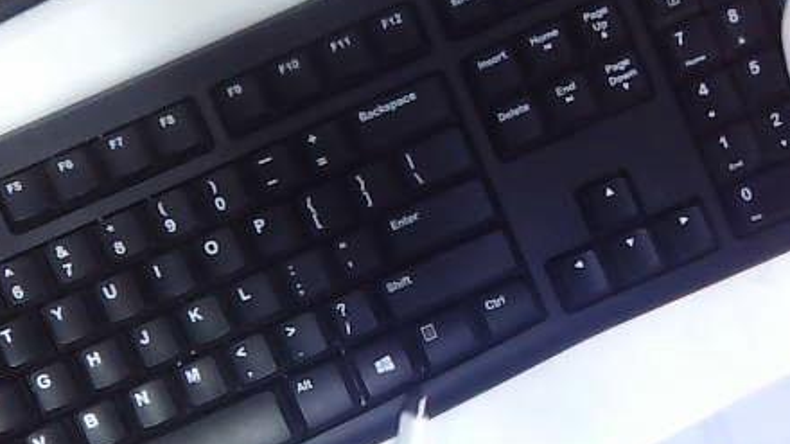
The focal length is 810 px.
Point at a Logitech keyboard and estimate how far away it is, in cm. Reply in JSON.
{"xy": [108, 326], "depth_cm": 28.5}
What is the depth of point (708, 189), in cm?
28.2
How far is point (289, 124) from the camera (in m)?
0.281
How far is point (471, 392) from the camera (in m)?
0.288
